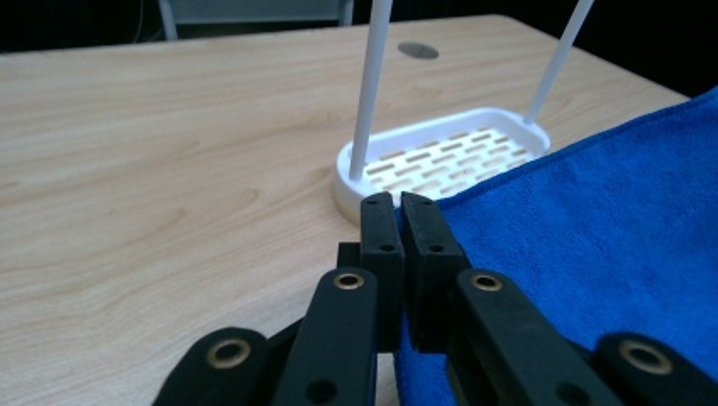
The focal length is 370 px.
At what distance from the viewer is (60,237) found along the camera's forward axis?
0.600 ft

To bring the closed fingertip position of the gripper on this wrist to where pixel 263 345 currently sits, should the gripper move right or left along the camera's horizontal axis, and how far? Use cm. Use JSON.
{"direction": "left", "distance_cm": 2.5}

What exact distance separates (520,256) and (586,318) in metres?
0.038

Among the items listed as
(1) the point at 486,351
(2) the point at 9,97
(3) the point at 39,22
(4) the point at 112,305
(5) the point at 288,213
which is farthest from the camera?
(3) the point at 39,22

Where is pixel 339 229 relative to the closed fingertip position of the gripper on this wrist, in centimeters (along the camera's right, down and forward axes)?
(-2.1, 0.7, 9.9)

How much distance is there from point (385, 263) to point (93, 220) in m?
0.187

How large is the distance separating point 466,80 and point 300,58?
6.86 inches

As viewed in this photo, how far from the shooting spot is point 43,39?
1233 millimetres

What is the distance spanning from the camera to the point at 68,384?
5.41 inches

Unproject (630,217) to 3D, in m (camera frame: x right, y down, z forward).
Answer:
(0.125, 0.006, 0.168)

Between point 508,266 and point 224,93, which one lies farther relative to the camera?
point 224,93

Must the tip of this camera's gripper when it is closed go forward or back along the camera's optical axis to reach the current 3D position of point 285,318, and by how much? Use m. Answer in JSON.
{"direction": "forward", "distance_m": 0.055}

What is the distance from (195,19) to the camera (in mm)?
1383

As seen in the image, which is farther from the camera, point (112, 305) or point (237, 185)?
point (237, 185)

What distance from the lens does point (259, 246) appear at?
0.196 metres

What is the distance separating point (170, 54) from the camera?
0.341 meters

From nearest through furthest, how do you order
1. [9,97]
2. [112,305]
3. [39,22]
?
[112,305], [9,97], [39,22]

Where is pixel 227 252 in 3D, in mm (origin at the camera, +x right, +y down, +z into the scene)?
(-68, 26, 190)

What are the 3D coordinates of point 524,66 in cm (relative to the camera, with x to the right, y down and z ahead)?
(19.7, -16.4, 43.8)

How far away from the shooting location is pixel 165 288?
0.561ft

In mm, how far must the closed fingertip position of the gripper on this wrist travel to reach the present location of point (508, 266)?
55

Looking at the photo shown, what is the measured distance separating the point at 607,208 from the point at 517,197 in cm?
4.9

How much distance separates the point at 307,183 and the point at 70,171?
0.140 metres

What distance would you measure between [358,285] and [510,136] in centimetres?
25.6

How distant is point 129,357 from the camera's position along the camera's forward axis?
5.80 inches

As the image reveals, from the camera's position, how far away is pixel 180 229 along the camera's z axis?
197mm
